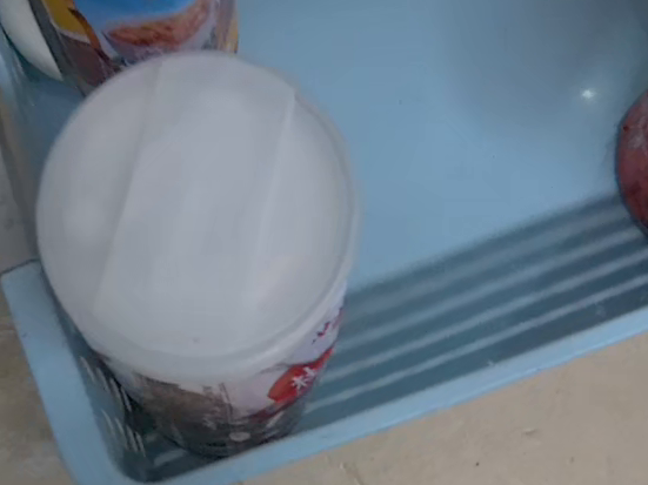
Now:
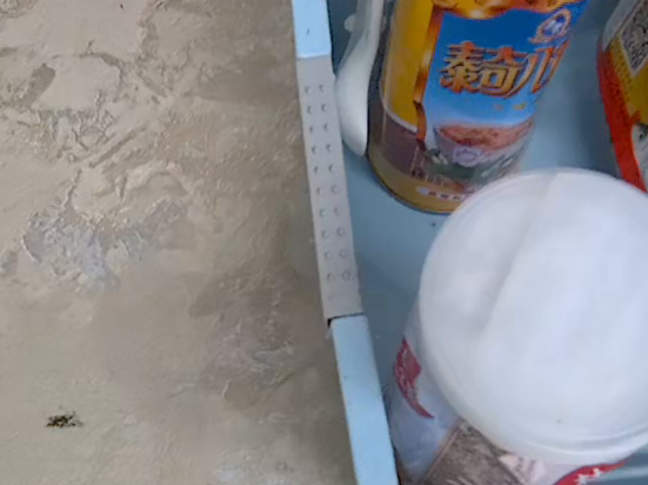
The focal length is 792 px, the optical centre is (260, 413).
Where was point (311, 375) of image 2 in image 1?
hidden
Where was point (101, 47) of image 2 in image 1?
out of view
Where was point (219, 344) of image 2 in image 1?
out of view
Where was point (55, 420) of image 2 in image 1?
out of view
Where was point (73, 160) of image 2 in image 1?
out of view
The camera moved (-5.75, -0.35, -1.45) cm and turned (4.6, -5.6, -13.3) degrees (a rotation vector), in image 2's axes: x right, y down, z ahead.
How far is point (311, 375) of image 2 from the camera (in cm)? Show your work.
Match in image 1: hidden, so can't triangulate
Estimated depth: about 30.2 cm
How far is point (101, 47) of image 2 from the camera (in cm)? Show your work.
Match in image 1: out of view, so can't triangulate
Estimated depth: about 33.9 cm
